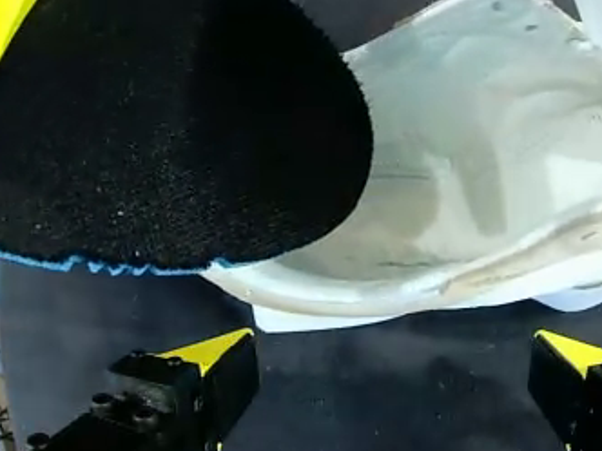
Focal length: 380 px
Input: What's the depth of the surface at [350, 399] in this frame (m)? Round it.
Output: Roughly 0.17m.
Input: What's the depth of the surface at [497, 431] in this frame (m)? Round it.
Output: Roughly 0.15m.
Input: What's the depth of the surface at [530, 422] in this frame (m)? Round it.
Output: Roughly 0.15m.
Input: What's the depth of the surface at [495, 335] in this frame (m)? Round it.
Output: Roughly 0.16m.
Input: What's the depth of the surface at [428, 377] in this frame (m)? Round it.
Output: Roughly 0.17m.
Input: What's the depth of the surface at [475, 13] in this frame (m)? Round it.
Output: Roughly 0.09m.
